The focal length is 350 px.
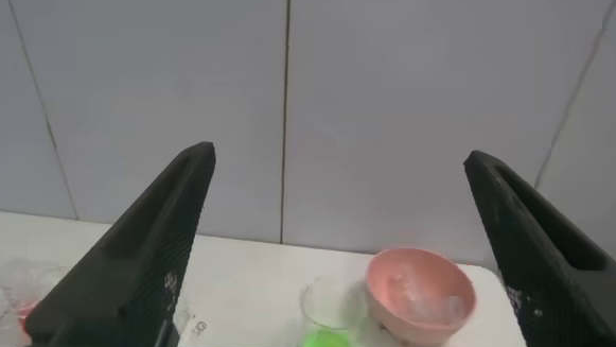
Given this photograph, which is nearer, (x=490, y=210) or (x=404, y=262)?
(x=490, y=210)

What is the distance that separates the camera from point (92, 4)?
1.568ft

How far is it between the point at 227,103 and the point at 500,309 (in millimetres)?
533

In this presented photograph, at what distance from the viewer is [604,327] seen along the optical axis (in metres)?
0.063

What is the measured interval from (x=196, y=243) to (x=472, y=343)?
47.2cm

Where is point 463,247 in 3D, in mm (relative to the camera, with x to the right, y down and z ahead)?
(276, 131, 604)

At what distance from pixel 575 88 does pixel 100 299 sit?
1.923 ft

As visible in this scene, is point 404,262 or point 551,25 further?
point 404,262

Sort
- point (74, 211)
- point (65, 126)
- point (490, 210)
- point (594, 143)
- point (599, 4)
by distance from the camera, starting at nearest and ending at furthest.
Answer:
point (490, 210)
point (599, 4)
point (594, 143)
point (65, 126)
point (74, 211)

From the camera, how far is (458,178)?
21.41 inches

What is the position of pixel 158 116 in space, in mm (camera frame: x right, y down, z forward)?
(-237, -91, 547)

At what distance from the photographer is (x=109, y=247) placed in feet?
0.252

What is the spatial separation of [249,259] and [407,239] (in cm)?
28.0

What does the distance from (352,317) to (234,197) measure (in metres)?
0.275

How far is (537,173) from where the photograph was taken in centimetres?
52.6

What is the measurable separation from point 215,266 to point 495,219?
54.1 centimetres

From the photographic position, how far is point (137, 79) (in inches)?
20.53

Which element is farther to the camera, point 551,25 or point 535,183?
point 535,183

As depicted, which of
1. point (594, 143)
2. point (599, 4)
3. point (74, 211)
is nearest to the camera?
point (599, 4)

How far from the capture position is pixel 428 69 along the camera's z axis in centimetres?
47.1

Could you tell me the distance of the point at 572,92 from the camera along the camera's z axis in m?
0.466

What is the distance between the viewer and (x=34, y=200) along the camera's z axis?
65.2 cm

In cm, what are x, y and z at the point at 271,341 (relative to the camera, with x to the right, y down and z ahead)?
(-4.8, 22.6, 46.4)
